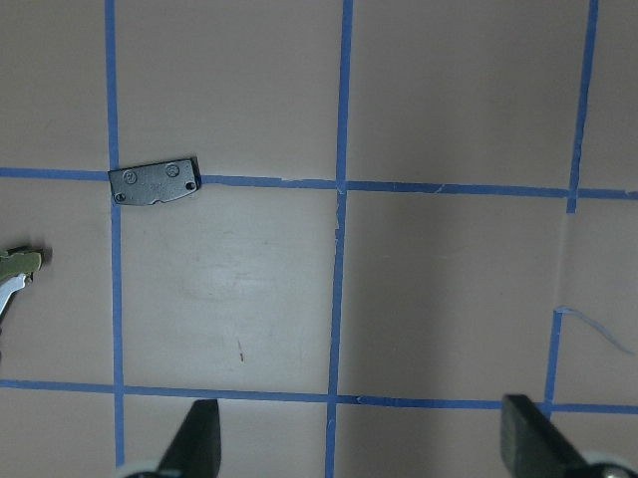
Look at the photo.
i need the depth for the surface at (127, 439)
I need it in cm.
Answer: 53.2
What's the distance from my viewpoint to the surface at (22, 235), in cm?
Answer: 50.0
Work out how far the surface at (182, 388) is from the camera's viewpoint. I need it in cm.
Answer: 52.2
